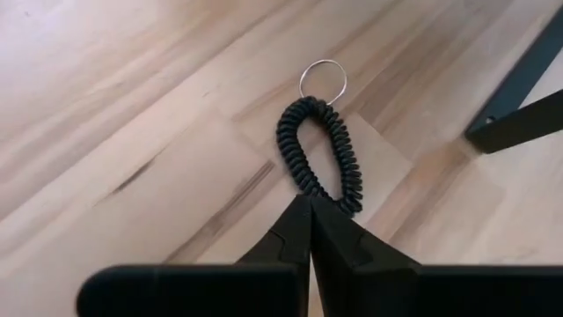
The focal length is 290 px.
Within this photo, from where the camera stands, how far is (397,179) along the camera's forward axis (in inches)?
5.55

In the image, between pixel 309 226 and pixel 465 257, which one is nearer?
pixel 309 226

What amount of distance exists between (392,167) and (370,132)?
21mm

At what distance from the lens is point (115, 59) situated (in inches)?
5.54

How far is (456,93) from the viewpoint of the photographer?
160 millimetres

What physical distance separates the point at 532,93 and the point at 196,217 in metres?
0.200

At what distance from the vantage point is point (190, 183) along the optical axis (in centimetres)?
12.8

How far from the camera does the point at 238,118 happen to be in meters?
0.140

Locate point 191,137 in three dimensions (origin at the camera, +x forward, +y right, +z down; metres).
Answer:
(0.134, -0.044, -0.011)

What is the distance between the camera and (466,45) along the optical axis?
0.170 m

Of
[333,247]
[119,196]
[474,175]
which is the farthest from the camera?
[474,175]

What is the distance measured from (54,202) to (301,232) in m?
0.111

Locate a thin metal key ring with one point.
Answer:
(345, 78)

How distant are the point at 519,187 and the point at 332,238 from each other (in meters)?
0.136

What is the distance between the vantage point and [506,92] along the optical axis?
163 millimetres

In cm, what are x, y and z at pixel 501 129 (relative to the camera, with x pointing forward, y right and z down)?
(13.0, 10.1, -1.5)

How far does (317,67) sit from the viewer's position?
6.04 inches

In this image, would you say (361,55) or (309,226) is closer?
(309,226)
